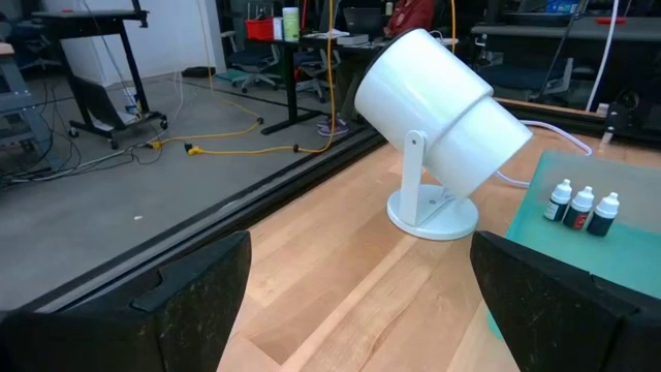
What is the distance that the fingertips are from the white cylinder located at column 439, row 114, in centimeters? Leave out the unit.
22
